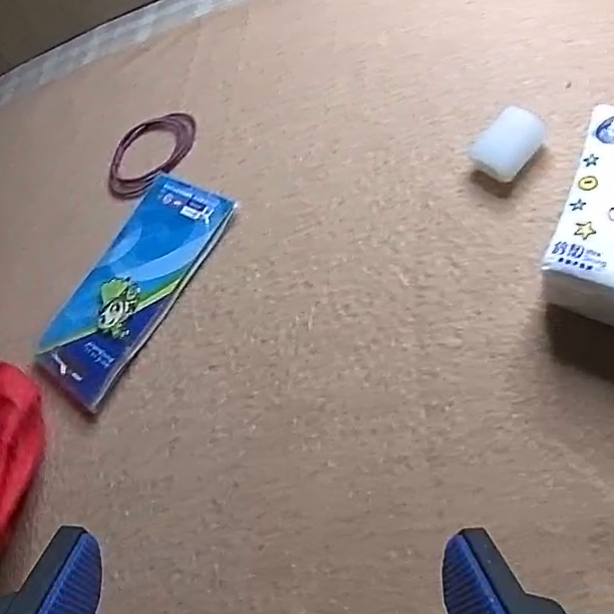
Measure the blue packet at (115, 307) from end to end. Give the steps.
True size ≈ 11.2 cm
Endpoints: (58, 388), (200, 189)
Size in the image = √((200 − 58)² + (388 − 189)²) = 244 px
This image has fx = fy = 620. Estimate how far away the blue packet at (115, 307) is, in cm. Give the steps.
Depth = focal length × true size ÷ size in the image = 620 × 11.2 ÷ 244 = 28.5 cm
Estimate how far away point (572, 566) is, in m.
0.162
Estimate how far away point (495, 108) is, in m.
0.229
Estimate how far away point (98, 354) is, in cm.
26.5
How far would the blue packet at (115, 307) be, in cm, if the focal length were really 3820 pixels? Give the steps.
Depth = focal length × true size ÷ size in the image = 3820 × 11.2 ÷ 244 = 175.3 cm
